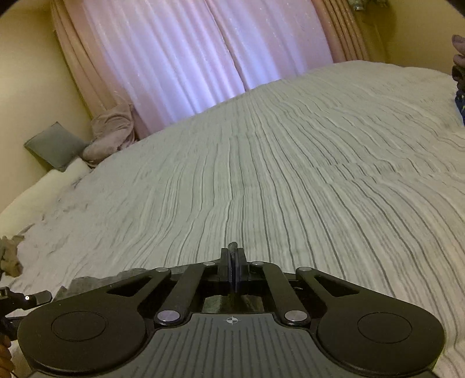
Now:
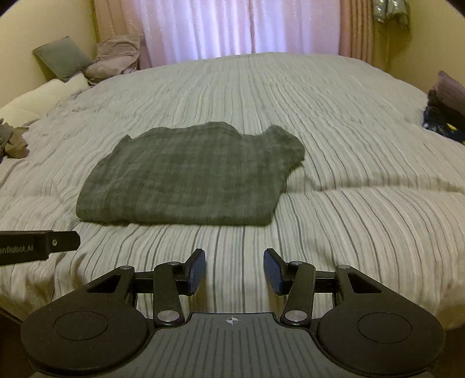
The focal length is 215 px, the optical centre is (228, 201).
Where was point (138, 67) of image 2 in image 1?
[137, 138]
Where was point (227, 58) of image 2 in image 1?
[214, 108]
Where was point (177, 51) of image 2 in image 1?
[170, 111]
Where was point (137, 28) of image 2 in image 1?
[124, 98]
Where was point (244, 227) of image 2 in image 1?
out of view
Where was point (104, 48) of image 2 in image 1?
[97, 126]
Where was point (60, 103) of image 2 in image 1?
[60, 197]
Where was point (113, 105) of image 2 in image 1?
[96, 203]
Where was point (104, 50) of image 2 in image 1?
[98, 127]
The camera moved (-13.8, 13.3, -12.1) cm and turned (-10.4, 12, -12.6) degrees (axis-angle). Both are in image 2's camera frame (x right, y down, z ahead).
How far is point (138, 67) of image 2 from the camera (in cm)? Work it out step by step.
Same point in image 1: (137, 138)
Lens distortion: too large to triangulate
Estimated depth ≈ 136.7 cm
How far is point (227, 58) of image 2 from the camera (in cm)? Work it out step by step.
Same point in image 1: (214, 108)
Lens distortion: too large to triangulate
Estimated depth ≈ 99.6 cm
